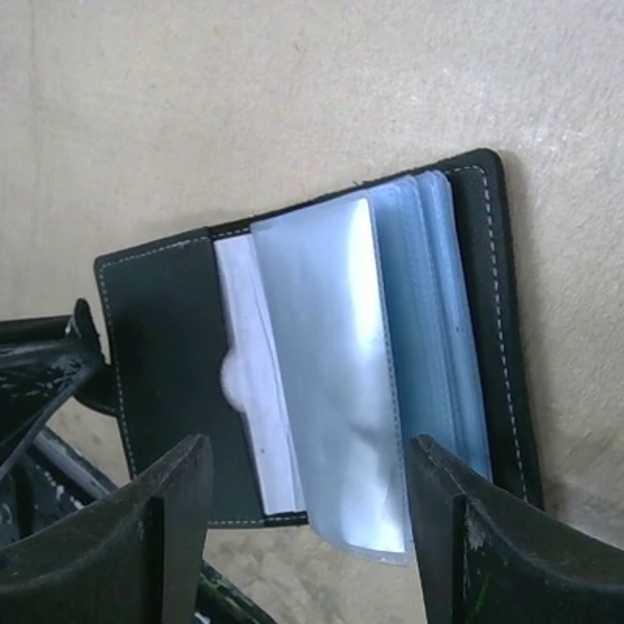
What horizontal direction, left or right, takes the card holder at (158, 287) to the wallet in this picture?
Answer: right
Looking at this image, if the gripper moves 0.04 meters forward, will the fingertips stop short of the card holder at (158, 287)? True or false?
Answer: true
